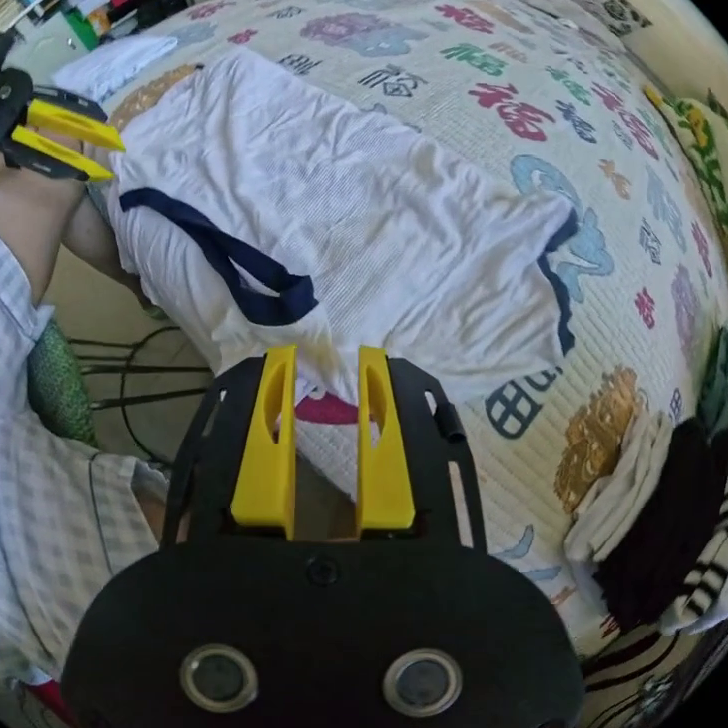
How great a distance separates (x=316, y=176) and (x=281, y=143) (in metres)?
0.048

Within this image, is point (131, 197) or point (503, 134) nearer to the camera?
point (131, 197)

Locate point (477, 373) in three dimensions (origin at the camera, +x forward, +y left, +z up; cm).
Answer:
(17.4, -7.3, -0.6)

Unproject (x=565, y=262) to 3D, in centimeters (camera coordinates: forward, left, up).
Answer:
(18.6, -16.3, 7.8)

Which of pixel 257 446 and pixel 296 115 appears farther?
pixel 296 115

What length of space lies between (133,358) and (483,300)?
72.4 centimetres

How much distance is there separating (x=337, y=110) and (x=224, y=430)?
0.839ft

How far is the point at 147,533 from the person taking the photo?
0.424 feet

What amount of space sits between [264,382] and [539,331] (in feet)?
0.603

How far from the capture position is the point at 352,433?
172 mm

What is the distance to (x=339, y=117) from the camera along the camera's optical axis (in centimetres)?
17.8

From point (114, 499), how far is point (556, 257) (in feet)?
1.218

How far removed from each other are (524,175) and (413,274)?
0.489 feet

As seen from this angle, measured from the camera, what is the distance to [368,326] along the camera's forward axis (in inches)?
6.69

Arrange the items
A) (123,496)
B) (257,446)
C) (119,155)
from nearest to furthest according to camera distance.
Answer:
(257,446) → (123,496) → (119,155)

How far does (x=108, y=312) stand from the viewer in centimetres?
55.5

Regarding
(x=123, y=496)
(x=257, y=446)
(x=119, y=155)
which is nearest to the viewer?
(x=257, y=446)

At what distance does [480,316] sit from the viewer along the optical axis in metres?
0.176

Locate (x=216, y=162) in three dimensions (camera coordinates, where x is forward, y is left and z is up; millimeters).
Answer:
(166, 112, 159)

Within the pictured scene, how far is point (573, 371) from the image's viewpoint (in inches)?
7.12

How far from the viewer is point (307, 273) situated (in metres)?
0.168

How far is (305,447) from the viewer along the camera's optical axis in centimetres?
18.3
